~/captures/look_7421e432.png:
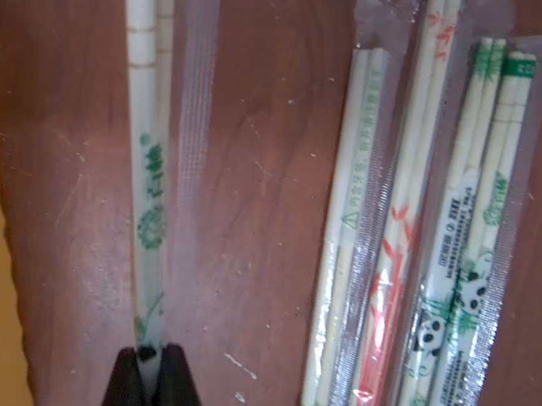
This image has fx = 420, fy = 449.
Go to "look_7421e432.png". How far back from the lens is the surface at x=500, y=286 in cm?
21.2
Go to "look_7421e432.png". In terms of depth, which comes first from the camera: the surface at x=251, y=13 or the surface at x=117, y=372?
surface at x=117, y=372
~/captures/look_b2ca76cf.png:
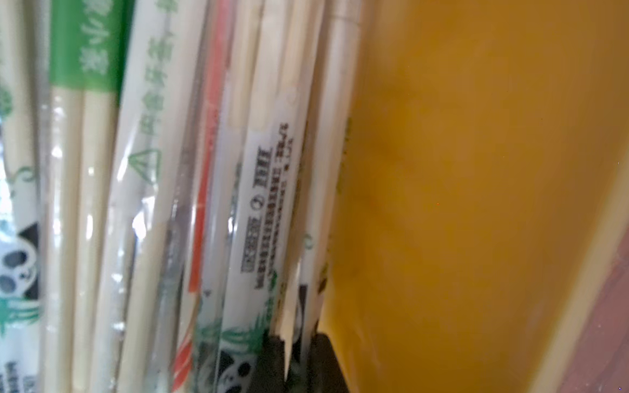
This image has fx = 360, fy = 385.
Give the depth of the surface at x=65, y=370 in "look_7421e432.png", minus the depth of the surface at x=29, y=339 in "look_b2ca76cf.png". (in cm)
9.4
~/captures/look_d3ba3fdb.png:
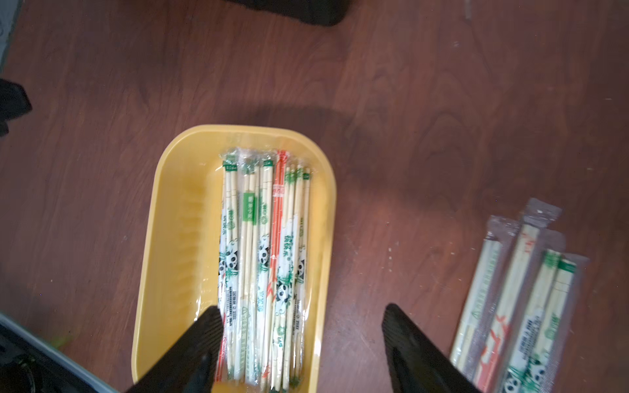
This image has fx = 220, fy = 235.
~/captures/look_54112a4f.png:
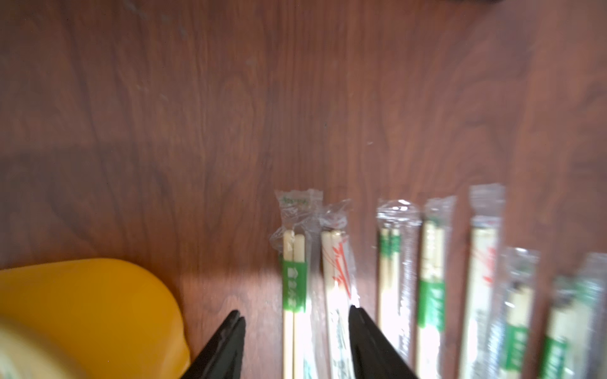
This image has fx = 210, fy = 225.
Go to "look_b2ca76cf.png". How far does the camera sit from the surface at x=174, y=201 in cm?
8.4
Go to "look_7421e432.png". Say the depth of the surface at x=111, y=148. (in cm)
15.9
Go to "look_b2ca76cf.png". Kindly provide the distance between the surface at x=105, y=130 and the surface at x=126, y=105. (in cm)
0.7
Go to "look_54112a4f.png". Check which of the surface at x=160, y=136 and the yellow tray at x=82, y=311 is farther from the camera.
surface at x=160, y=136
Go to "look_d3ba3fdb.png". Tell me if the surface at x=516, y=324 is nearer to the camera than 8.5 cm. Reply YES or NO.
NO.
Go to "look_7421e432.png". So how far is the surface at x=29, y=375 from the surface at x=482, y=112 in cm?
21.6
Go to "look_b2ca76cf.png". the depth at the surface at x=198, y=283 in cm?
9.1
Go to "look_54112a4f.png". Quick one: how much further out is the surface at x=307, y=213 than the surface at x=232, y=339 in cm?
4.8
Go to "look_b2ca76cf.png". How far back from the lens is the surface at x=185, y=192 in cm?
8.4
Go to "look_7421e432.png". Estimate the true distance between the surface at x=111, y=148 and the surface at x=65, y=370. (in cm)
9.7
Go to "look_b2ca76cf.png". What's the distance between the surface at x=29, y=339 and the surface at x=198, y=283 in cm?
4.0
